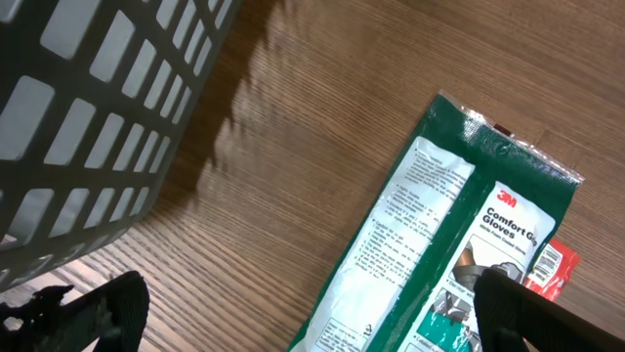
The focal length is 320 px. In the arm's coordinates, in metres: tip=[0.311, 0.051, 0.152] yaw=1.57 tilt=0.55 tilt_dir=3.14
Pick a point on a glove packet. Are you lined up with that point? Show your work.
Glove packet: pixel (459, 255)
Where the gripper would land: (310, 236)
Error right in the image: about 0.114 m
Error up in the image: about -0.012 m
Image right, in the arm's axes = (cos(yaw), sin(yaw)) = (cos(1.57), sin(1.57)) = (0.001, 1.000)
Image up, in the arm's axes = (-sin(yaw), cos(yaw)) = (-1.000, 0.001)
Move = error right * image right + error up * image up = 0.114 * (0.001, 1.000) + (-0.012) * (-1.000, 0.001) = (0.012, 0.114) m
New position = tip + move = (0.311, 0.051) + (0.012, 0.114) = (0.323, 0.165) m
Distance to move = sqrt(0.012^2 + 0.114^2) = 0.115 m
Lined up (within 0.02 m)? 0.115 >= 0.02, so no
